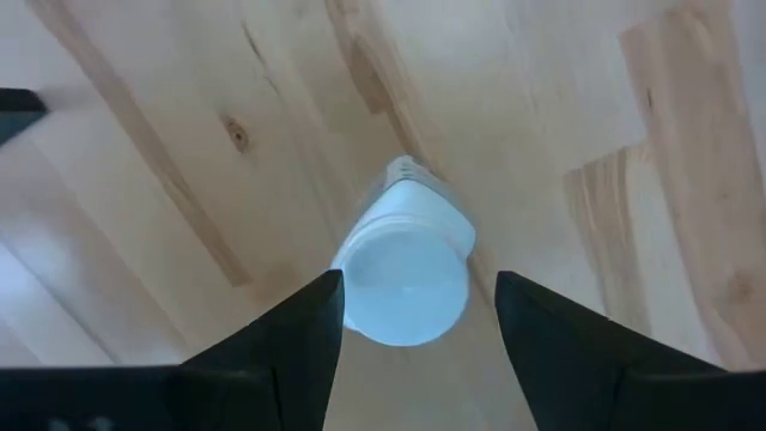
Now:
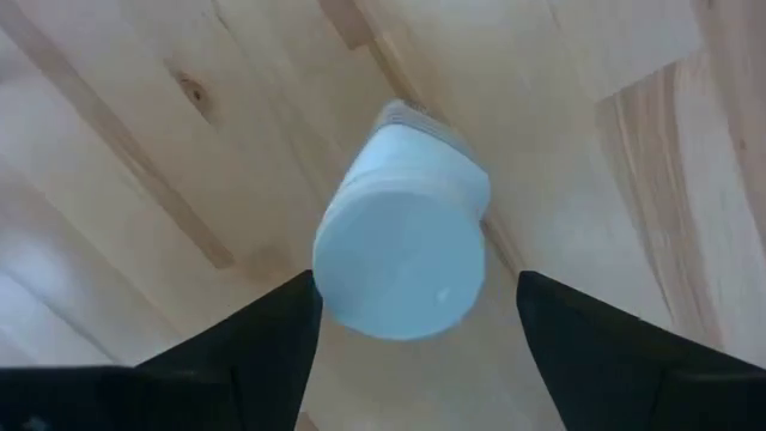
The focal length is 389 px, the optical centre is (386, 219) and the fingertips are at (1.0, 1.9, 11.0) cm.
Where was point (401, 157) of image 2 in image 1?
[408, 206]
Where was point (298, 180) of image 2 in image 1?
[315, 213]
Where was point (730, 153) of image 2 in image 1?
[668, 221]
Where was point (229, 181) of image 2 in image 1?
[255, 209]
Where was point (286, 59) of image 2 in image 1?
[319, 115]
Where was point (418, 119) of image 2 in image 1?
[424, 175]
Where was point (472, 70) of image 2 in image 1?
[467, 137]
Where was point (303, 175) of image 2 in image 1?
[320, 209]
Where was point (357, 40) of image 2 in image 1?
[377, 106]
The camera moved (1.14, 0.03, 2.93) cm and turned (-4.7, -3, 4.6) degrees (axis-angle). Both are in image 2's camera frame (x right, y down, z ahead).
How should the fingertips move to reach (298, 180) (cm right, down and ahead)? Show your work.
Same point in image 1: (315, 213)
Lens distortion: small
Corrected for the turn = (315, 213) rotated by (4.7, 3, -4.6) degrees = (334, 186)
Shift in x = 334 − 298 = 36 px
Pixels from centre = 334 − 386 = -52 px
Depth = (focal length × move right − pixels from centre × move ahead) / shift = (389 × 1.14 − (-52) × 2.93) / 36 = (443.46 − (-152.36)) / 36 = 595.82 / 36 = 16.6 cm
Right of the camera = (x − centre x) × depth / focal length = (298 − 386) × 16.6 / 389 = -3.8 cm
Down from the camera = (y − centre y) × depth / focal length = (180 − 219) × 16.6 / 389 = -1.7 cm
Offset = (right, down, depth) − fingertips = (-3.8, -1.7, 16.6) − (1.0, 1.9, 11.0) = (-4.8, -3.6, 5.6) cm
Would the fingertips close on that exact spot? no
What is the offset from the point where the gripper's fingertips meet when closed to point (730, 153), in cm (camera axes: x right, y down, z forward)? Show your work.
Same point in image 1: (668, 221)
Lens distortion: small
Corrected for the turn = (668, 221) rotated by (4.7, 3, -4.6) degrees = (700, 164)
Shift in x = 700 − 730 = -30 px
Pixels from centre = 700 − 386 = 314 px
Depth = (focal length × move right − pixels from centre × move ahead) / shift = (389 × 1.14 − 314 × 2.93) / (-30) = (443.46 − 920.02) / (-30) = -476.56 / (-30) = 15.9 cm
Right of the camera ≈ 14.3 cm
Down from the camera ≈ -2.7 cm
Offset = (right, down, depth) − fingertips = (14.3, -2.7, 15.9) − (1.0, 1.9, 11.0) = (13.3, -4.6, 4.9) cm
Would the fingertips close on that exact spot? no
